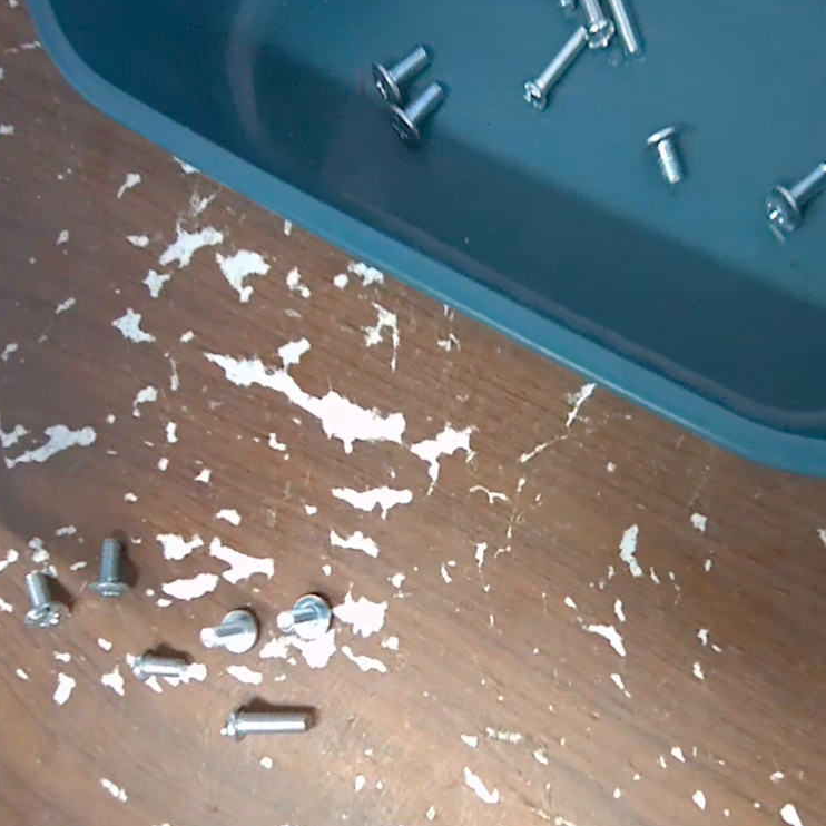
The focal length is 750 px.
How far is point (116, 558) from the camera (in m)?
0.231
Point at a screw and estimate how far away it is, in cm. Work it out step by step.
Location: (541, 82)
Endpoints: (530, 103), (580, 26)
Size in the image = sqrt((580 - 530)^2 + (103 - 26)^2) = 92 px
Actual size: about 2.4 cm
Distance = focal length * actual size / size in the image = 750 * 2.4 / 92 = 19.6 cm
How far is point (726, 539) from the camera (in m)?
0.196
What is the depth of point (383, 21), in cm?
21.9
